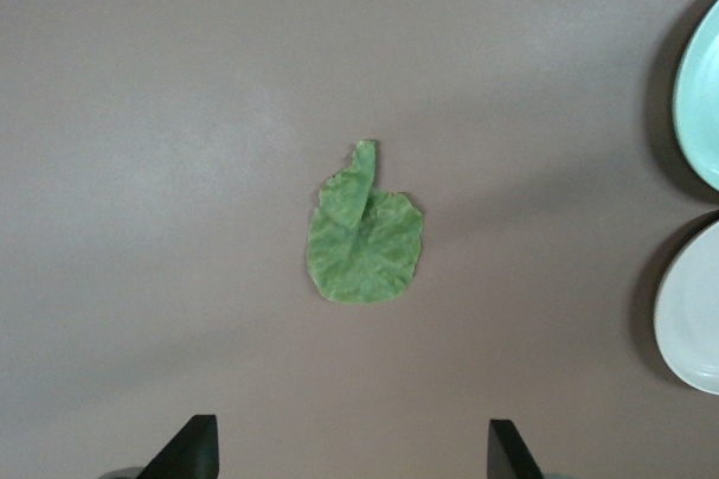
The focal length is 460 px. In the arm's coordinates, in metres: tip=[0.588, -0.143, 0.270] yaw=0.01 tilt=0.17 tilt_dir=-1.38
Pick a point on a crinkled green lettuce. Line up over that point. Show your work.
Crinkled green lettuce: at (364, 234)
Going straight down, the gripper lands at: (361, 261)
Gap right in the picture: about 0.003 m
Gap up in the picture: about 0.026 m
Picture right, in the arm's axes = (cos(yaw), sin(yaw)) = (cos(0.01), sin(0.01)) = (1.000, 0.010)
Picture up, in the arm's axes = (-sin(yaw), cos(yaw)) = (-0.010, 1.000)
Move = gap right * picture right + gap up * picture up = 0.003 * (1.000, 0.010) + 0.026 * (-0.010, 1.000) = (0.003, 0.026) m
Target = tip + move = (0.588, -0.143) + (0.003, 0.026) = (0.591, -0.117) m
Length of the move = sqrt(0.003^2 + 0.026^2) = 0.026 m
Lined up to begin with (within 0.02 m)? 0.026 >= 0.02, so no
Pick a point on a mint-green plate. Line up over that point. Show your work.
Mint-green plate: at (717, 78)
Going straight down, the gripper lands at: (361, 261)
Gap right in the picture: about 0.310 m
Gap up in the picture: about 0.153 m
Picture right, in the arm's axes = (cos(yaw), sin(yaw)) = (cos(0.01), sin(0.01)) = (1.000, 0.010)
Picture up, in the arm's axes = (-sin(yaw), cos(yaw)) = (-0.010, 1.000)
Move = gap right * picture right + gap up * picture up = 0.310 * (1.000, 0.010) + 0.153 * (-0.010, 1.000) = (0.308, 0.156) m
Target = tip + move = (0.588, -0.143) + (0.308, 0.156) = (0.896, 0.013) m
Length of the move = sqrt(0.308^2 + 0.156^2) = 0.345 m
Lined up to begin with (within 0.02 m)? 0.345 >= 0.02, so no
